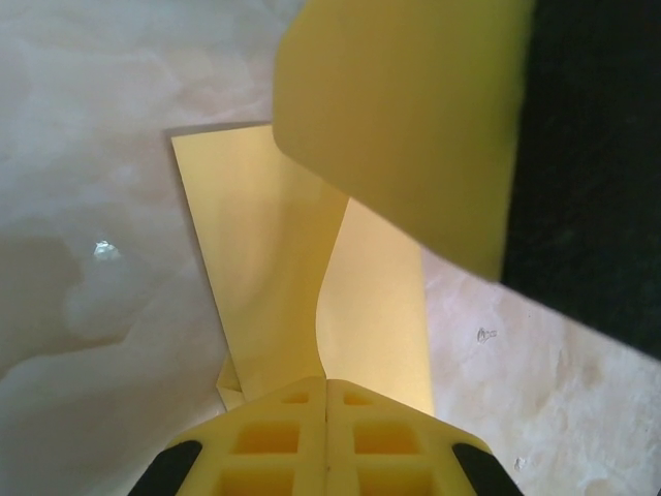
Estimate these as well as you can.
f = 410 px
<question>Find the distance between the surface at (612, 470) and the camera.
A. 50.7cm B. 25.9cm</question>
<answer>B.</answer>
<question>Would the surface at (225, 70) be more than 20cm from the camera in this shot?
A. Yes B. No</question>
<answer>B.</answer>
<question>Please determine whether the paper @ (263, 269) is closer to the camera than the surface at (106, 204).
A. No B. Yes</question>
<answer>A.</answer>
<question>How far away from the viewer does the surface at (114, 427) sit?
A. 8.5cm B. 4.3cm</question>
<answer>A.</answer>
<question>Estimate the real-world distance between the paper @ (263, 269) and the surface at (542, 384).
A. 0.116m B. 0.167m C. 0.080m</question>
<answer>B.</answer>
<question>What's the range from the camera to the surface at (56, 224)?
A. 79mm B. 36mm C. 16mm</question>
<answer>A.</answer>
